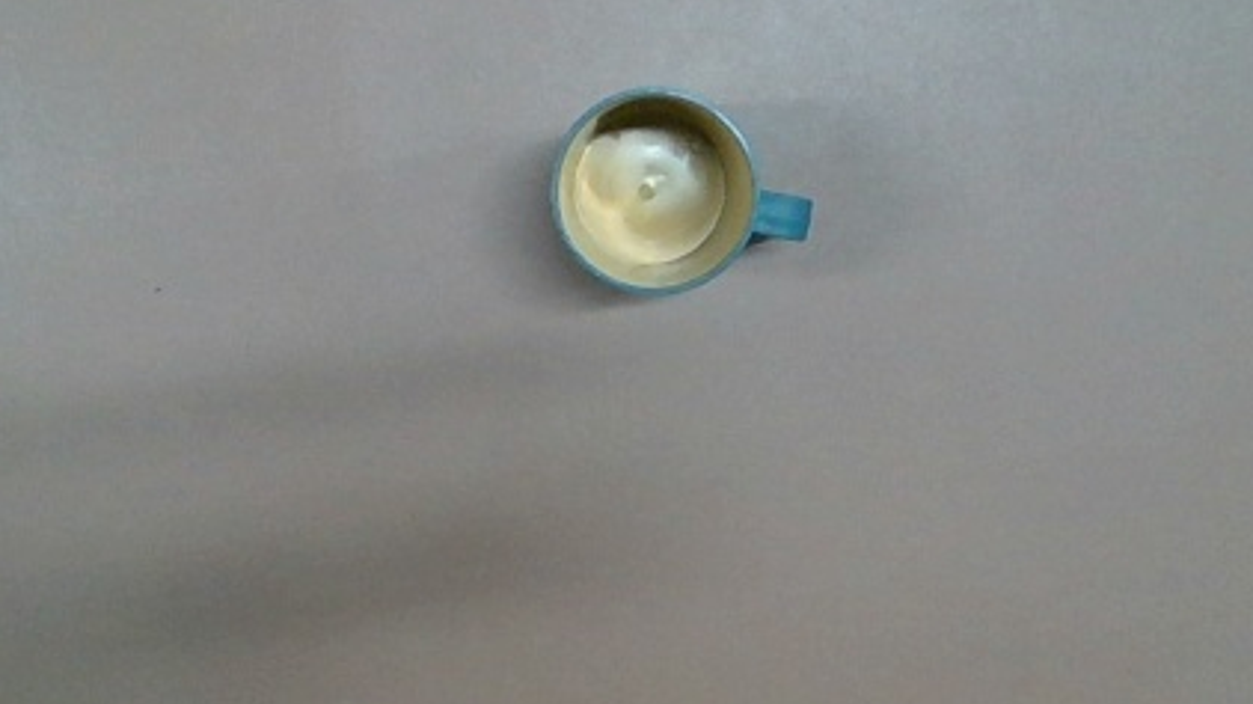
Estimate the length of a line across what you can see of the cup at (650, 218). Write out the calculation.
Physical size ~ 9.2 cm
Edge pixels: (593, 276), (738, 131)
Size in pixels = sqrt((738 - 593)**2 + (276 - 131)**2) = 205 px
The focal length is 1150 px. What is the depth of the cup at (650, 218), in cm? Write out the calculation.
Distance = focal length * physical size / size in pixels = 1150 * 9.2 / 205 = 51.6 cm
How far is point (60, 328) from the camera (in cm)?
56.1
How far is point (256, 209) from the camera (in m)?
0.551
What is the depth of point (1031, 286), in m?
0.556
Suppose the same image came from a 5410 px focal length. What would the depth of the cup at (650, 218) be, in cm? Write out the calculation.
Distance = focal length * physical size / size in pixels = 5410 * 9.2 / 205 = 242.8 cm
